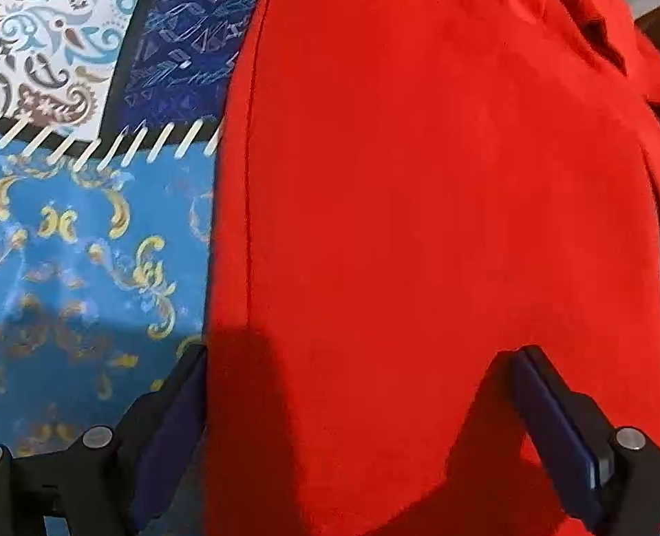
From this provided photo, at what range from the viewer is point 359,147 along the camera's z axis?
124 mm

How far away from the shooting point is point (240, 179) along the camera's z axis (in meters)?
0.118

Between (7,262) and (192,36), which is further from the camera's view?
(192,36)

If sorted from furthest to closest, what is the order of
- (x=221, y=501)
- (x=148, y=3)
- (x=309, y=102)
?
(x=148, y=3), (x=309, y=102), (x=221, y=501)

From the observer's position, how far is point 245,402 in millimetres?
107

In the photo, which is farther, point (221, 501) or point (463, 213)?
point (463, 213)

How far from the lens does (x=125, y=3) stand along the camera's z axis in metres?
0.138

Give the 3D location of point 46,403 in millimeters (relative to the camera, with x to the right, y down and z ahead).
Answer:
(-87, 42, 102)

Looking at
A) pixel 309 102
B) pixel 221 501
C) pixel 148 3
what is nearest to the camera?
pixel 221 501

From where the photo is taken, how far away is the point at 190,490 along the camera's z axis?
0.110 metres

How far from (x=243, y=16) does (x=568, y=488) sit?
0.201 m

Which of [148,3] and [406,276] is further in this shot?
[148,3]

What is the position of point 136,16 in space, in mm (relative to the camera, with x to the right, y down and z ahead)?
(-84, -103, 141)

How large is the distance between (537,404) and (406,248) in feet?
0.191

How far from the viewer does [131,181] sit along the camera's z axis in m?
0.131

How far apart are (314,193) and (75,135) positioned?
89mm

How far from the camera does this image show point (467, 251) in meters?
0.127

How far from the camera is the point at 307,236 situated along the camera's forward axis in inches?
4.60

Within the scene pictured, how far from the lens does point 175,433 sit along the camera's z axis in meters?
0.085

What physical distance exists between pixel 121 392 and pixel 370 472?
0.077m

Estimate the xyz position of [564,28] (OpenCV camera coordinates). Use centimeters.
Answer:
(12.9, -13.3, 18.1)

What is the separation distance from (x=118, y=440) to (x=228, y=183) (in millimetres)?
76

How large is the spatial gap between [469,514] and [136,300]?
4.85 inches
